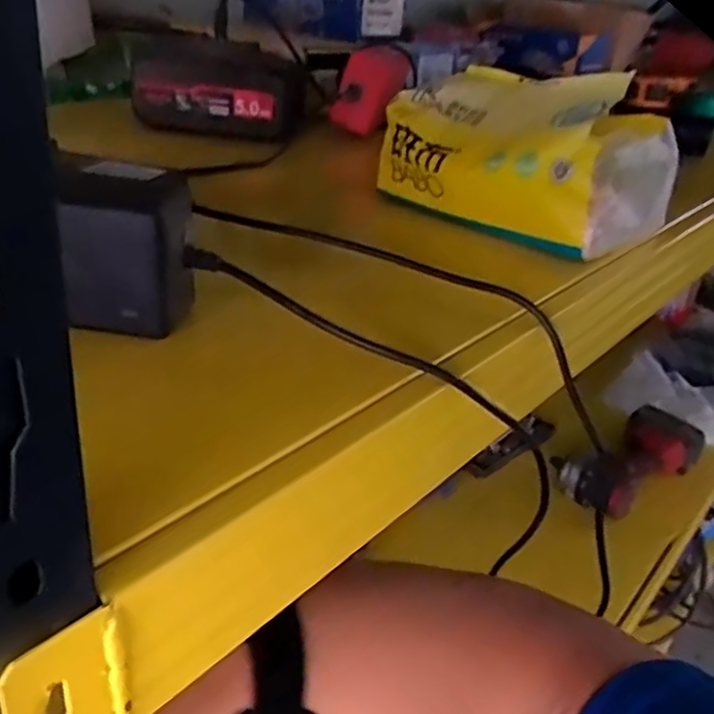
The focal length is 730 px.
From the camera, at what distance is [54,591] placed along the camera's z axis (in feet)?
0.47

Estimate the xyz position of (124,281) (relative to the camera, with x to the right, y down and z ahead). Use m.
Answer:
(-0.076, -0.025, 0.238)

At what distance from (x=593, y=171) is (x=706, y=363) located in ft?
4.35

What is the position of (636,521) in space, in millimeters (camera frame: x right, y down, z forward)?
(425, 250, 1110)

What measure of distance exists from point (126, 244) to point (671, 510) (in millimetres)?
1061

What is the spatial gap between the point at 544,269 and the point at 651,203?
0.06 m

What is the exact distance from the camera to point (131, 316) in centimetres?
24.4

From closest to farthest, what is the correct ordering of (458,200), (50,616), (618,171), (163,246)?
1. (50,616)
2. (163,246)
3. (618,171)
4. (458,200)

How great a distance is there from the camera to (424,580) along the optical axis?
323 millimetres

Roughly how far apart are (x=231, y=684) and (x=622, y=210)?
0.27 m

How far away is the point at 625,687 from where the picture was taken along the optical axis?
29.5cm

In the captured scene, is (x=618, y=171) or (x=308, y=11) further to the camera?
(x=308, y=11)

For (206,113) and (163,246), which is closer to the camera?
(163,246)

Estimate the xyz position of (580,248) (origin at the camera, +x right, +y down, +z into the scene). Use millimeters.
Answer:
(106, -51, 347)

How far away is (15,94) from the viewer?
105 millimetres

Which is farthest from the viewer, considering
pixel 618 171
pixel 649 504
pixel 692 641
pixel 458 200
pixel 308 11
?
pixel 692 641

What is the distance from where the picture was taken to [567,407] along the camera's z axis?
1234mm

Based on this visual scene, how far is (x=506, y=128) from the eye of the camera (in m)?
0.37

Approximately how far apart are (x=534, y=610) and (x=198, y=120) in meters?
0.41

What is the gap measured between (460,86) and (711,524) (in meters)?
1.48

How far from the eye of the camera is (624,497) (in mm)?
1110

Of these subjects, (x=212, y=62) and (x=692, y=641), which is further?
(x=692, y=641)

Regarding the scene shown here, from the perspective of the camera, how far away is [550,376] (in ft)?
1.00
